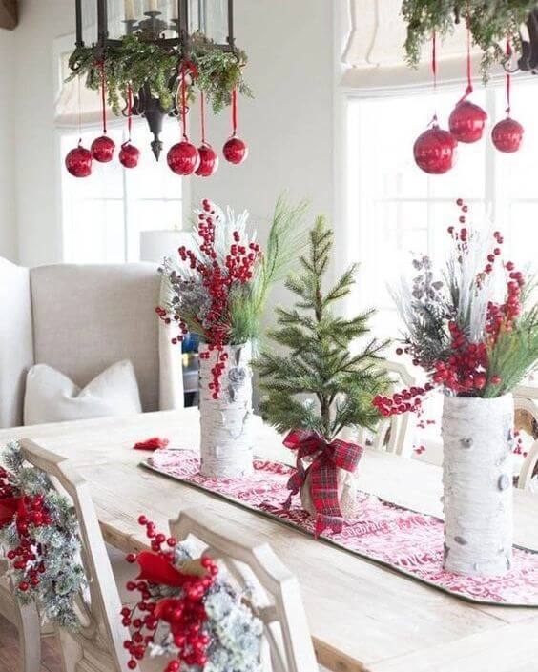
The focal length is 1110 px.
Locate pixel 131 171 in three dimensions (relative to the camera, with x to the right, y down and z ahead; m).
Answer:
(-0.81, -0.97, 6.56)

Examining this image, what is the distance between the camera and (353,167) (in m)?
4.73

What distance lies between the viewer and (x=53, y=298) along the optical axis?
444 centimetres

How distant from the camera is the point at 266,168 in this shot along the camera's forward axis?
16.9 feet

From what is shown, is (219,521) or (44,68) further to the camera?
(44,68)

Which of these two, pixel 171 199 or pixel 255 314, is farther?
pixel 171 199

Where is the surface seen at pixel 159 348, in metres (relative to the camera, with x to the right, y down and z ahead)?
(-0.43, 0.05, 4.37)

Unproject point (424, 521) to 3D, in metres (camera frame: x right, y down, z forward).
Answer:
(0.32, 0.38, 2.29)

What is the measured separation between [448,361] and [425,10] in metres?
0.60

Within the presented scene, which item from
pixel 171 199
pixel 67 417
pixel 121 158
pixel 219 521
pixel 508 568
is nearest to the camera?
pixel 219 521

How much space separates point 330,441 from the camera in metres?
2.33

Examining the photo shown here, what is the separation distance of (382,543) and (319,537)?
14 cm

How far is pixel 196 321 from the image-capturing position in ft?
8.87

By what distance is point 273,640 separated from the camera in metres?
1.44

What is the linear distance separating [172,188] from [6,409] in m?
2.28

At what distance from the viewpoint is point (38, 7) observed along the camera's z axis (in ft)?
23.3

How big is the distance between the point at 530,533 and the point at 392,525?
28 centimetres

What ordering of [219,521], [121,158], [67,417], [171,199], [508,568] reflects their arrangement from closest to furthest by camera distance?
[219,521], [508,568], [121,158], [67,417], [171,199]

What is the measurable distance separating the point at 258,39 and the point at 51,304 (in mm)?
1643

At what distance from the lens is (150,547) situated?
7.11ft

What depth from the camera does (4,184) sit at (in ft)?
24.9

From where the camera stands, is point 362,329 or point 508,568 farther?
point 362,329

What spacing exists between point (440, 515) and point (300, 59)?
9.95ft
